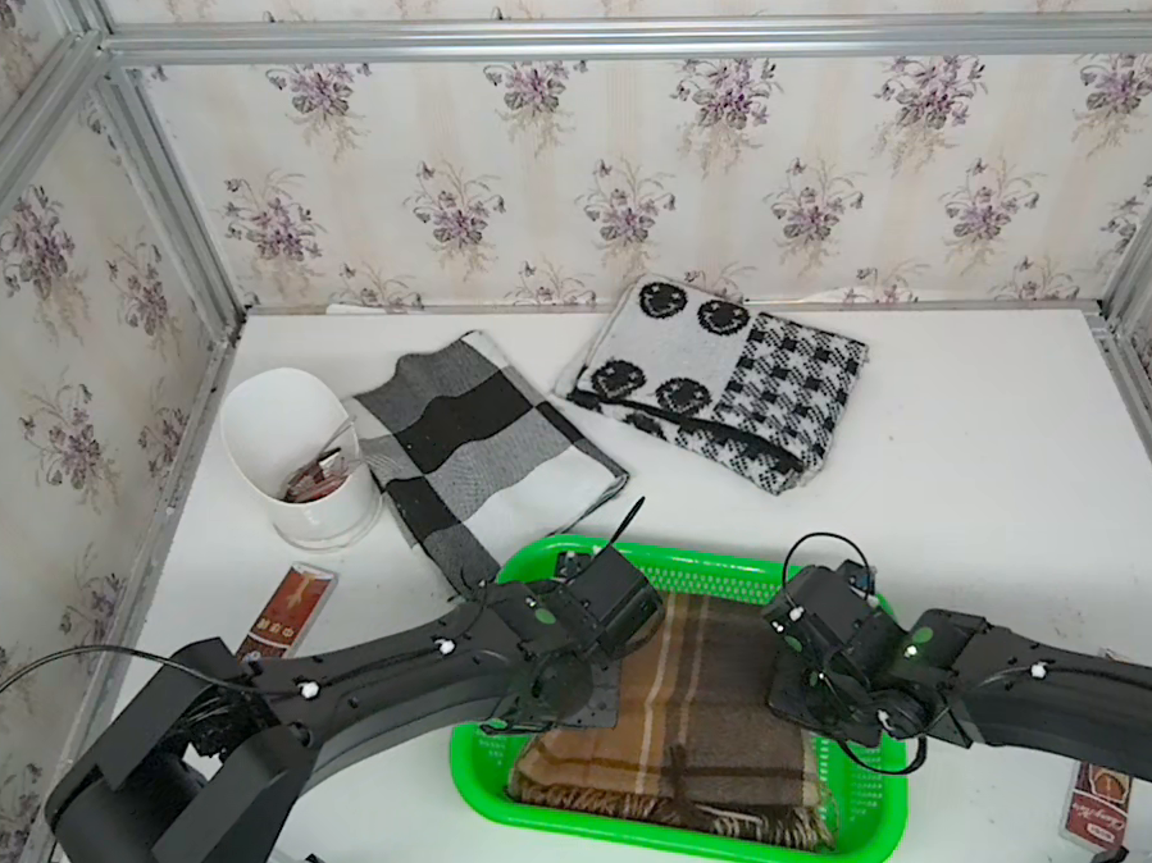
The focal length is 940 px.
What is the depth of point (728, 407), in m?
1.066
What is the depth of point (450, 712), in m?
0.557
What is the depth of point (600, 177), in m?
1.132
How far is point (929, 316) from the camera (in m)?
1.246
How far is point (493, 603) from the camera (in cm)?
62.5
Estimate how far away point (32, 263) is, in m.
0.893
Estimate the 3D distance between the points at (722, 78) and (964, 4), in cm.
26.1
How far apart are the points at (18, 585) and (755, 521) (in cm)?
72.9
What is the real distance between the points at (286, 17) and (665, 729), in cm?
80.3
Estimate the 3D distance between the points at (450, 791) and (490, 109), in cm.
71.1
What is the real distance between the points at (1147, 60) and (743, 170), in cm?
45.1
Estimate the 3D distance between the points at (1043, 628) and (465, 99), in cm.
83.6
